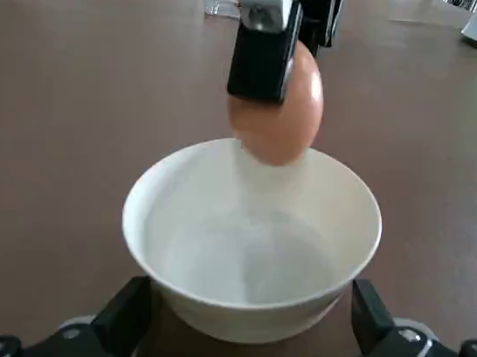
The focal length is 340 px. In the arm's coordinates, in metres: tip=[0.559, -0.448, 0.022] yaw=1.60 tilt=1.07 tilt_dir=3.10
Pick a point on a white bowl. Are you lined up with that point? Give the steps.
White bowl: pixel (252, 246)
Where the gripper would land if lowered vertically: (250, 302)
Gap right in the picture ≈ -0.001 m
Gap up in the picture ≈ 0.032 m
Picture right, in the arm's axes = (cos(yaw), sin(yaw)) = (cos(1.60), sin(1.60)) = (-0.029, 1.000)
Picture up, in the arm's axes = (-sin(yaw), cos(yaw)) = (-1.000, -0.029)
Move = gap right × picture right + gap up × picture up = -0.001 × (-0.029, 1.000) + 0.032 × (-1.000, -0.029) = (-0.032, -0.002) m
Goal = tip + move = (0.559, -0.448) + (-0.032, -0.002) = (0.527, -0.450) m
Distance to move = √((-0.032)² + (-0.002)²) = 0.032 m
Lined up (within 0.02 m)? 0.032 ≥ 0.02, so no
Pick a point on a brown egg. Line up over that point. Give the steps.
Brown egg: pixel (275, 133)
Where the gripper would land if lowered vertically: (250, 302)
Gap right in the picture ≈ 0.004 m
Gap up in the picture ≈ 0.044 m
Picture right, in the arm's axes = (cos(yaw), sin(yaw)) = (cos(1.60), sin(1.60)) = (-0.029, 1.000)
Picture up, in the arm's axes = (-sin(yaw), cos(yaw)) = (-1.000, -0.029)
Move = gap right × picture right + gap up × picture up = 0.004 × (-0.029, 1.000) + 0.044 × (-1.000, -0.029) = (-0.044, 0.003) m
Goal = tip + move = (0.559, -0.448) + (-0.044, 0.003) = (0.515, -0.445) m
Distance to move = √((-0.044)² + 0.003²) = 0.044 m
Lined up already (within 0.02 m)? 0.044 ≥ 0.02, so no
